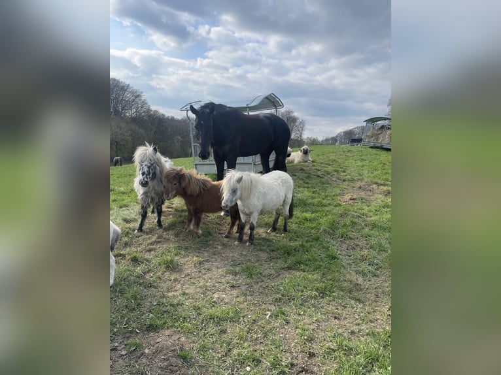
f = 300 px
Tell me if the white pony at pixel (150, 181) would slide into a 0.7 m opening without touching the sides. Return a boolean.
Answer: true
In the real world, how long is the chestnut brown pony at pixel (197, 197)?
Answer: 1.20 m
Please report the distance between the lens and the chestnut brown pony at pixel (197, 197).
Answer: 3.99 m
What is the direct line distance between the white pony at pixel (150, 181) and the chestnut brown pony at pixel (197, 197)?
Answer: 0.68 m
